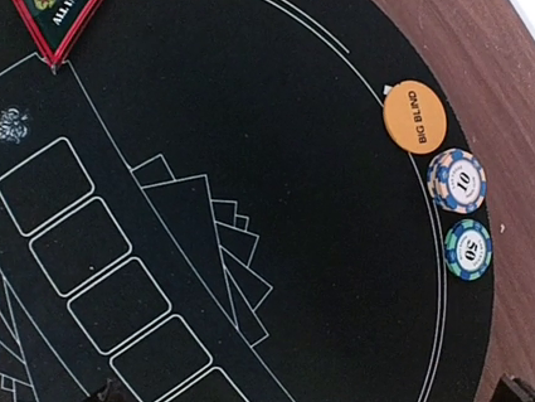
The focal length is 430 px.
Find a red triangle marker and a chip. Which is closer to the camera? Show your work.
Red triangle marker: pixel (56, 4), depth ≈ 19.0 cm
Chip: pixel (467, 241), depth ≈ 26.9 cm
Comparison: 19.0 < 26.9
Closer to the camera: red triangle marker
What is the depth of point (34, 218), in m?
0.18
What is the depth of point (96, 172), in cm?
19.6
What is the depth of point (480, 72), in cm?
30.5
